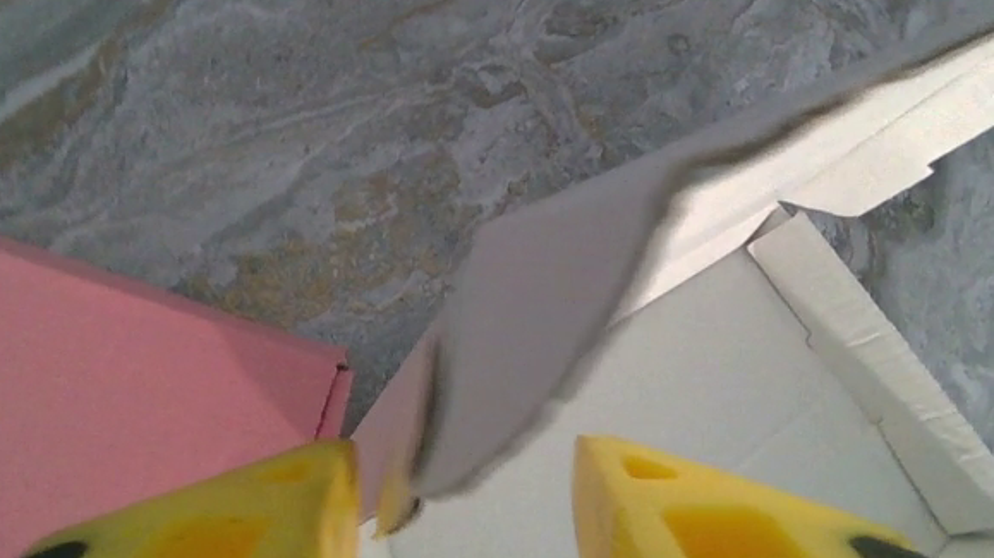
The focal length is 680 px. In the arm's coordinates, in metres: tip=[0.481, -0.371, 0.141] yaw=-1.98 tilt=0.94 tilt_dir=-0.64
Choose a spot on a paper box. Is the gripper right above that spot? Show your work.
Paper box: at (69, 392)
Where the gripper would land: (341, 514)
Error right in the picture ≈ -0.070 m
Error up in the picture ≈ 0.023 m
Picture right, in the arm's axes = (cos(yaw), sin(yaw)) = (cos(-1.98), sin(-1.98)) = (-0.398, -0.917)
Picture up, in the arm's axes = (-sin(yaw), cos(yaw)) = (0.917, -0.398)
Move = error right × picture right + error up × picture up = -0.070 × (-0.398, -0.917) + 0.023 × (0.917, -0.398) = (0.049, 0.055) m
Goal = tip + move = (0.481, -0.371) + (0.049, 0.055) = (0.530, -0.316) m
Length of the move = √(0.049² + 0.055²) = 0.074 m
Lined up (within 0.02 m)? 0.074 ≥ 0.02, so no
